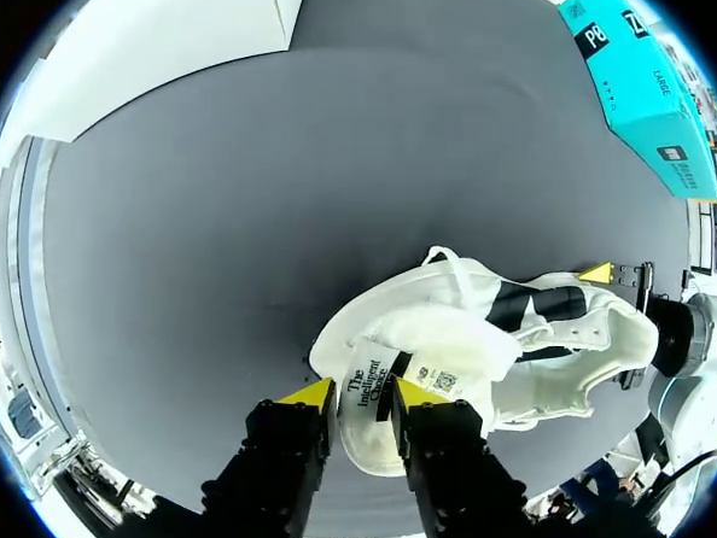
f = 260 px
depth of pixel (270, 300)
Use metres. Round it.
About 0.19 metres.
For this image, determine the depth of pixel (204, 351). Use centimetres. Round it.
About 19 centimetres.
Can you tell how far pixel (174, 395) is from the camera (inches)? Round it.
About 8 inches.
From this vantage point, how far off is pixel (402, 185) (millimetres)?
About 181 millimetres.
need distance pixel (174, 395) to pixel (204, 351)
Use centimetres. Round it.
About 9 centimetres.
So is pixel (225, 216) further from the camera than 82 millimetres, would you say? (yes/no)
Yes.
